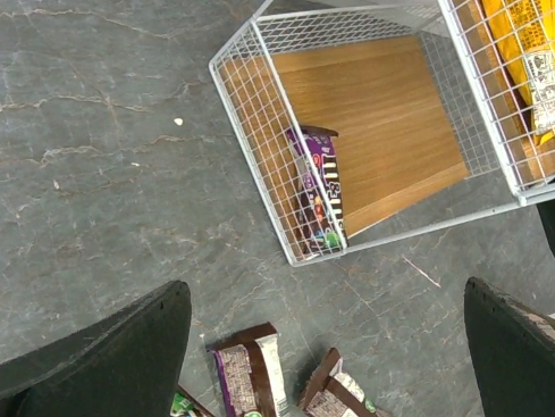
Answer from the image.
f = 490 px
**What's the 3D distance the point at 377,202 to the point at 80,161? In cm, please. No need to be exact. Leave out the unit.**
29

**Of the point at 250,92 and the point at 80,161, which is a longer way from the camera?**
point at 250,92

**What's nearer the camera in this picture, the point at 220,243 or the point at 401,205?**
point at 220,243

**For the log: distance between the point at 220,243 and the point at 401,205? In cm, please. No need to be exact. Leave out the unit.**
22

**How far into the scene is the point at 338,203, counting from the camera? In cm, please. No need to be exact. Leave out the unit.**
46

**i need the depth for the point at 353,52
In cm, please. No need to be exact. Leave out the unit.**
54

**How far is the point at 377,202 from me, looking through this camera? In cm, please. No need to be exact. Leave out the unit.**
51

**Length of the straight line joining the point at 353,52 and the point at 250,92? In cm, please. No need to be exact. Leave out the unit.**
15

